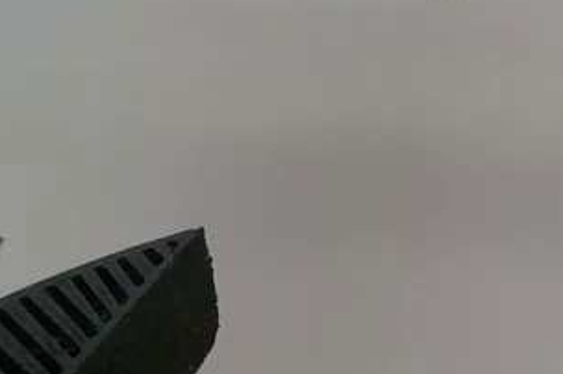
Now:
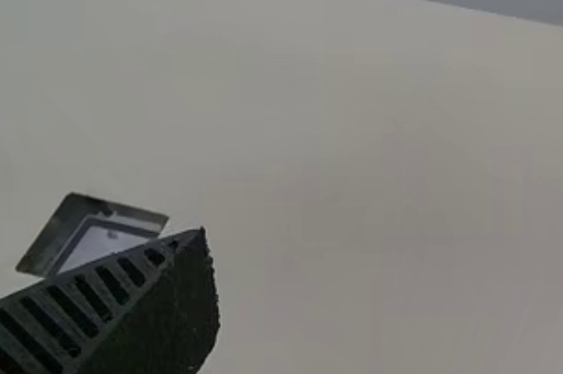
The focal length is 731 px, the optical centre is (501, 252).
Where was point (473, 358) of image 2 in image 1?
[335, 346]
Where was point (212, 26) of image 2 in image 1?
[38, 16]
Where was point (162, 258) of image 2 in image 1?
on the gripper
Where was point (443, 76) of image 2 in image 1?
[289, 37]
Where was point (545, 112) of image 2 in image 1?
[401, 61]
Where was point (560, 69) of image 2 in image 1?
[415, 10]
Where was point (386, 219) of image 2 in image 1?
[236, 206]
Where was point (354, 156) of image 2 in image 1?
[199, 141]
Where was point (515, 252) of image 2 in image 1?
[375, 223]
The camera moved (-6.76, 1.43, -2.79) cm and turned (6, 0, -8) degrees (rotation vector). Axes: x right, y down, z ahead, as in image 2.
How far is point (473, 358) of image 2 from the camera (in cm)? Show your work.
Match in image 1: (335, 346)
Lens distortion: small
With the camera's turn undone = (335, 346) rotated by (-6, 0, 8) degrees = (315, 400)
Parallax in x = 315 - 473 = -158 px
Pixels from centre = 315 - 501 = -186 px
Depth = (focal length * move right - pixels from centre * move ahead) / parallax = (731 * (-6.76) - (-186) * (-2.79)) / (-158) = (-4941.56 - 518.94) / (-158) = -5460.5 / (-158) = 34.6 cm
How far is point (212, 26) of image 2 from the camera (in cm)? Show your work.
Match in image 1: (38, 16)
Lens distortion: too large to triangulate
Estimated depth: about 46.4 cm
